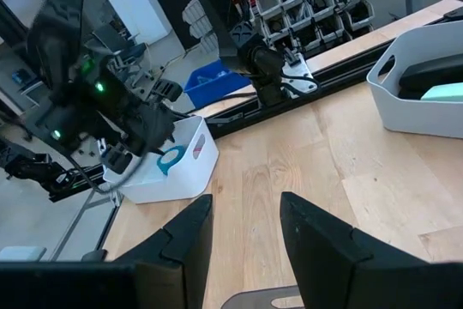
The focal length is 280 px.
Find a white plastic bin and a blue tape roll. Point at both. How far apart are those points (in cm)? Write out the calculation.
White plastic bin: at (152, 187), depth: about 48.8 cm
Blue tape roll: at (175, 151), depth: about 56.8 cm
Offset across the image: about 7.0 cm
Depth offset = 56.8 - 48.8 = 8.0 cm
Distance = sqrt(offset across the image^2 + depth offset^2) = sqrt(7.0^2 + 8.0^2) = 10.6 cm
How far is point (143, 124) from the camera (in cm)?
42.0
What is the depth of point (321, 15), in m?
1.860
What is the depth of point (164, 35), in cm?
464.9
